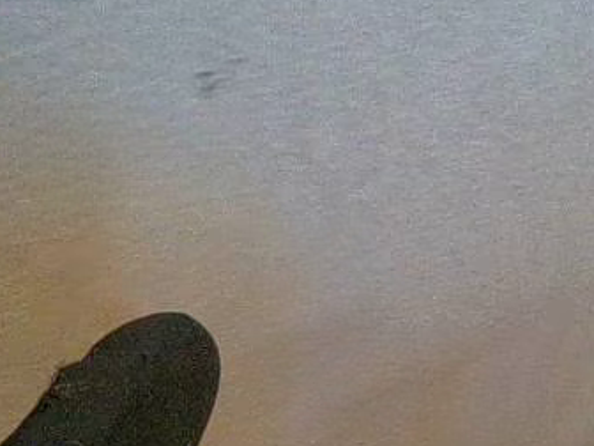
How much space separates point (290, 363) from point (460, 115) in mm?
85

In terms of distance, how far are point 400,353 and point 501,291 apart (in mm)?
43

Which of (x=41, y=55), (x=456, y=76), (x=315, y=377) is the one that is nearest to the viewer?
(x=41, y=55)

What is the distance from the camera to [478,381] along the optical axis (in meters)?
0.275

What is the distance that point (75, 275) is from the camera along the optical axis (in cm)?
15.9

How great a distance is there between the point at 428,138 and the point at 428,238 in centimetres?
3.5

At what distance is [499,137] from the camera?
20.2cm

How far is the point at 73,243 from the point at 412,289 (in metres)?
0.106

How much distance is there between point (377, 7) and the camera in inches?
6.31

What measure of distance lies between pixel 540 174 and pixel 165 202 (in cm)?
12.1

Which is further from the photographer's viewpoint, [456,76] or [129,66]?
[456,76]

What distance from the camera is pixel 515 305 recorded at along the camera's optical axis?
25.6cm

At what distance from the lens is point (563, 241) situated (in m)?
0.248

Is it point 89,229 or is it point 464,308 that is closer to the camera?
point 89,229

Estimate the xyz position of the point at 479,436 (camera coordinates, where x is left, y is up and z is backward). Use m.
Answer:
(-0.081, -0.094, -0.305)

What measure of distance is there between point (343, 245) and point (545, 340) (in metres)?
0.133

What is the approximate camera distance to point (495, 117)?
0.647 ft

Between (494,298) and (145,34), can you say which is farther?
(494,298)

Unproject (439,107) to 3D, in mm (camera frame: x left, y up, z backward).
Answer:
(-37, 29, -185)

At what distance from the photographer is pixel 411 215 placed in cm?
20.2

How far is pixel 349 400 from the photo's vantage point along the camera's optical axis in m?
0.236

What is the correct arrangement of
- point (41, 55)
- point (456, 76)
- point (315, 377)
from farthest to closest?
point (315, 377)
point (456, 76)
point (41, 55)

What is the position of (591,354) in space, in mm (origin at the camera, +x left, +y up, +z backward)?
(-135, -60, -314)
